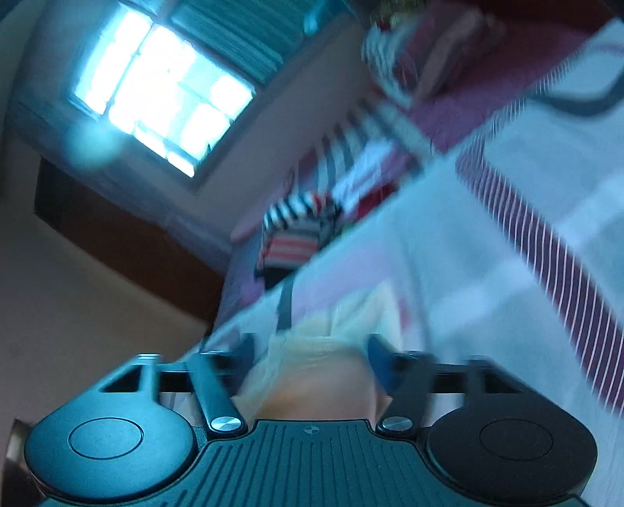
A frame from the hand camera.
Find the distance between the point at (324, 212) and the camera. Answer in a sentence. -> That's 793 millimetres.
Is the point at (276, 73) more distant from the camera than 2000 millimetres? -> no
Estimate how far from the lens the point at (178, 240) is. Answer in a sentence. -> The point at (178, 240) sits about 1924 millimetres away.
